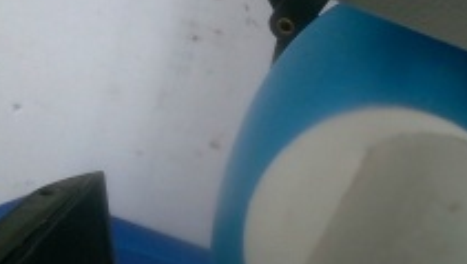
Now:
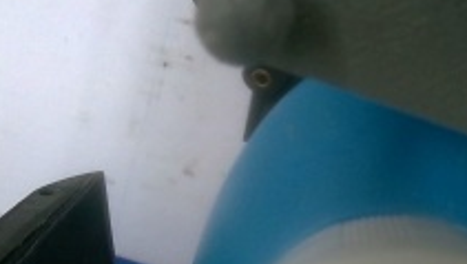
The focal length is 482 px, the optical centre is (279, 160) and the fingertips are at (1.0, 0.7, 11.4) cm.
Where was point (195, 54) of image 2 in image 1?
[225, 28]
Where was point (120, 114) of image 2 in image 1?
[150, 87]
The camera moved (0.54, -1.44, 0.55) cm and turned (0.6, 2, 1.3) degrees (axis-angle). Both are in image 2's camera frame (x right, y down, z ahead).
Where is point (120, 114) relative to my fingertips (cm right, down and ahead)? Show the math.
In image 1: (150, 87)
Lens distortion: small
Corrected for the turn = (150, 87) rotated by (-0.6, -2, -1.3) degrees = (130, 95)
Shift in y = 95 − 114 = -19 px
Pixels from centre = 95 − 160 = -65 px
Depth = (focal length × move down − pixels from centre × move ahead) ÷ shift = (482 × (-1.44) − (-65) × 0.55) ÷ (-19) = (-694.08 − (-35.75)) ÷ (-19) = -658.33 ÷ (-19) = 34.6 cm
Right of the camera = (x − centre x) × depth ÷ focal length = (120 − 279) × 34.6 ÷ 482 = -11.4 cm
Down from the camera = (y − centre y) × depth ÷ focal length = (114 − 160) × 34.6 ÷ 482 = -3.3 cm
Offset = (right, down, depth) − fingertips = (-11.4, -3.3, 34.6) − (1.0, 0.7, 11.4) = (-12.4, -4.0, 23.2) cm
Between the fingers? no
